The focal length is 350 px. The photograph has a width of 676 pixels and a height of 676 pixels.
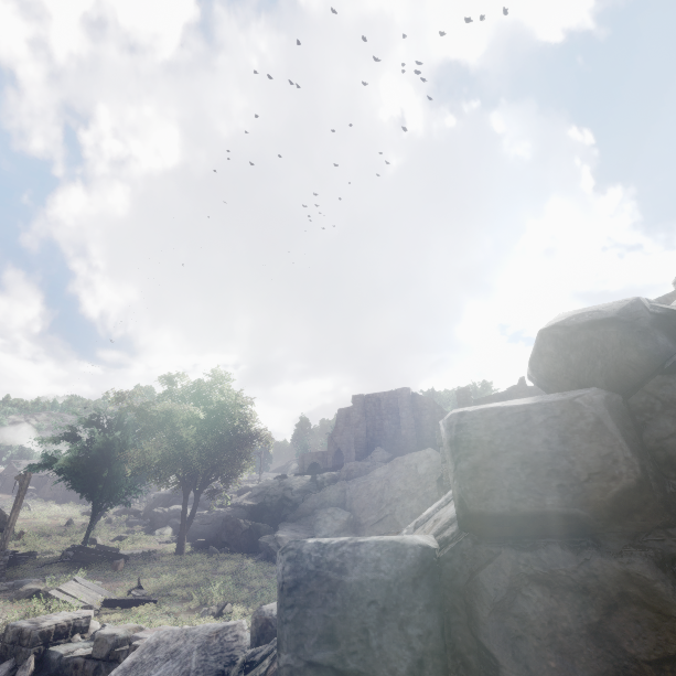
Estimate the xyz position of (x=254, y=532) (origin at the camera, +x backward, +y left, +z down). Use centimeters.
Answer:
(-2842, 666, 1555)

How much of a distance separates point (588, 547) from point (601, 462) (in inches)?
10.6

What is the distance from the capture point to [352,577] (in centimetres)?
135

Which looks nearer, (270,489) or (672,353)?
(672,353)

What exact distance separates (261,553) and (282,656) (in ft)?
89.3

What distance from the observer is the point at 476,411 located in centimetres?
138

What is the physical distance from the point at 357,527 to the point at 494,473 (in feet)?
90.5

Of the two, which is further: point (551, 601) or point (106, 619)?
point (106, 619)

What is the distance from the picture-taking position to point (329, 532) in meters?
25.4

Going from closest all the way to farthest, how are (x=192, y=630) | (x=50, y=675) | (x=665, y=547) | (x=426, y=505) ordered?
(x=665, y=547) → (x=192, y=630) → (x=50, y=675) → (x=426, y=505)

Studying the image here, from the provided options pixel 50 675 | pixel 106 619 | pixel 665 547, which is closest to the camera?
pixel 665 547

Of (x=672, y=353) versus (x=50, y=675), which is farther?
(x=50, y=675)

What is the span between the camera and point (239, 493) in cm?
3913

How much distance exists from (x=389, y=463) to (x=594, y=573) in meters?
28.9

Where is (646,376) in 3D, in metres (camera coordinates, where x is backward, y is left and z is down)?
(-1.26, -1.12, 0.14)

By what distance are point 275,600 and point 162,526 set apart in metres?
29.8

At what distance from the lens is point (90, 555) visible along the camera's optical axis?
20.8 meters

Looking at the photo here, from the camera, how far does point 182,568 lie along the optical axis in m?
19.6

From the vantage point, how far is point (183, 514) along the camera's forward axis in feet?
84.9

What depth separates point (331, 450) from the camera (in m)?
52.0

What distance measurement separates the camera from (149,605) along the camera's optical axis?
44.3ft

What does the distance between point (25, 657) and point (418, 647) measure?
39.3 ft

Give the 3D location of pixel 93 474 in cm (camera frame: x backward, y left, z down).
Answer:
(-2798, 1907, 1073)
